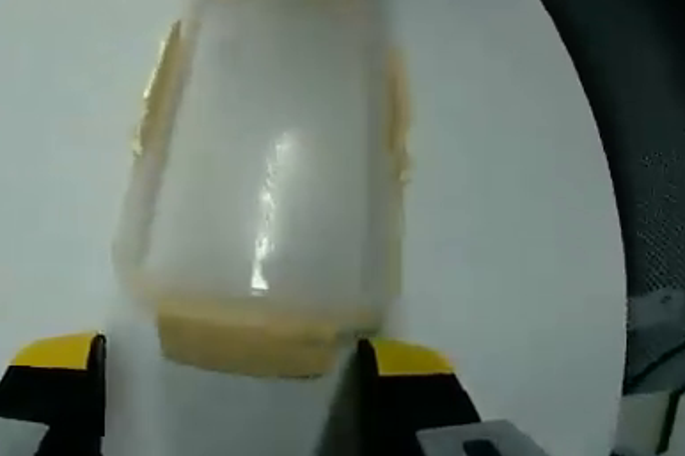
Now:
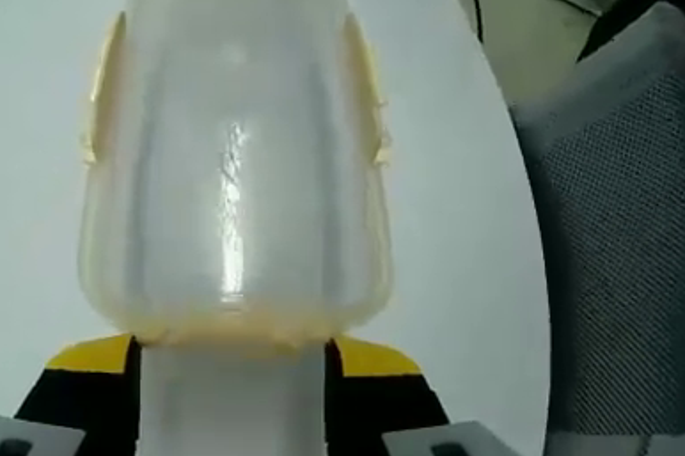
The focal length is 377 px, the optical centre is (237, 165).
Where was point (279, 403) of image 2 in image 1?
out of view
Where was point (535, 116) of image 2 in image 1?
out of view
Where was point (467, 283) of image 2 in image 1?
out of view
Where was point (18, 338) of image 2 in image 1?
out of view
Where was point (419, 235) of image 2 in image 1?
out of view
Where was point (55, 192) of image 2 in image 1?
out of view
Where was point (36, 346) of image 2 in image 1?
out of view
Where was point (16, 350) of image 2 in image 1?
out of view
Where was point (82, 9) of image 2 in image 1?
out of view
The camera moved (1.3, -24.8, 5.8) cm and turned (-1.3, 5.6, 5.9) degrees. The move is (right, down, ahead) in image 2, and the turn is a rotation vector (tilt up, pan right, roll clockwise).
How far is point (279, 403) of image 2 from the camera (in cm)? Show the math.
Match in image 1: out of view, so can't triangulate
Depth by eye ≈ 15.8 cm
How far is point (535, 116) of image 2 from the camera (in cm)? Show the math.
Match in image 1: out of view, so can't triangulate
Depth by eye ≈ 21.3 cm
